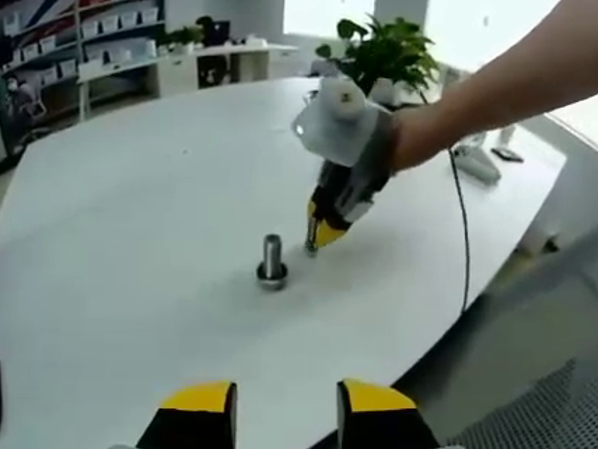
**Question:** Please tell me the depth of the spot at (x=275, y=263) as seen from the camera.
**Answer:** approximately 0.322 m

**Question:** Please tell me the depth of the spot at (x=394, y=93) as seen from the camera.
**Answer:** approximately 0.949 m

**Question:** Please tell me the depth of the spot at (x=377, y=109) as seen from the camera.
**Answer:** approximately 0.246 m

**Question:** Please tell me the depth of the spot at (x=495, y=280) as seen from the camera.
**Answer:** approximately 0.381 m

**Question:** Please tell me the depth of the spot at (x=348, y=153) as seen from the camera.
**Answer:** approximately 0.260 m

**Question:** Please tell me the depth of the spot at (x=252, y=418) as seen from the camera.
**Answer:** approximately 0.222 m

